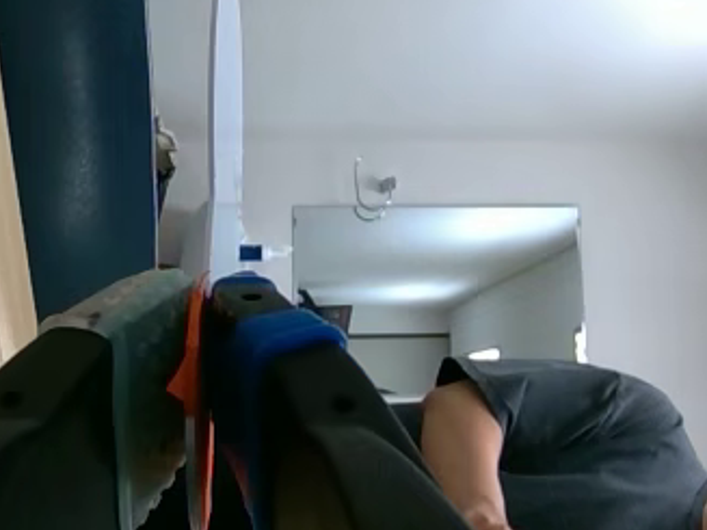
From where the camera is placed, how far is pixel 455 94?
2.545 meters

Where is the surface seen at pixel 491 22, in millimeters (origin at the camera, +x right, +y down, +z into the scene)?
(332, -588, 2098)

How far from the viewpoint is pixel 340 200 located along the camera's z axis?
2885 mm

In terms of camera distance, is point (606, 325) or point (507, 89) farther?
point (606, 325)

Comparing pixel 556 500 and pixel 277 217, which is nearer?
pixel 556 500

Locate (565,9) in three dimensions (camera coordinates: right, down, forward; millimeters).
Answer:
(494, -600, 2043)

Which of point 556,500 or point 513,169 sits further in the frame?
point 513,169

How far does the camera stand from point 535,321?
10.262 feet

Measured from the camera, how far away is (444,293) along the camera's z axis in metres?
3.379

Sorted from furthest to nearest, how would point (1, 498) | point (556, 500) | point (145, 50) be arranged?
1. point (556, 500)
2. point (145, 50)
3. point (1, 498)

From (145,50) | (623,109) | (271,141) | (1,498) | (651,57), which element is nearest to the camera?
(1,498)

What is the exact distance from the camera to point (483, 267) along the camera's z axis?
320.8 centimetres

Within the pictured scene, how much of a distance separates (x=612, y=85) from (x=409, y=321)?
1251mm

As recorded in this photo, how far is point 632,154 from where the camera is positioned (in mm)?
2918

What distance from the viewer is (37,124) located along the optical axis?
547mm

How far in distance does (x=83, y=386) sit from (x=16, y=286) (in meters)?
0.470

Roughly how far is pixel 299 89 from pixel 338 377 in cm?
246.3

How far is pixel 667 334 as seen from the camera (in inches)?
111.74

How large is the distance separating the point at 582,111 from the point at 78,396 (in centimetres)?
272.8

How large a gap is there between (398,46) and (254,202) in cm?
87.7

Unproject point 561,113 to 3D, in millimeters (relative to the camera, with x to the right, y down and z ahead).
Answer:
(638, -469, 2692)

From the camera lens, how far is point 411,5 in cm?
201.5

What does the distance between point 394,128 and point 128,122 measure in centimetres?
225.0
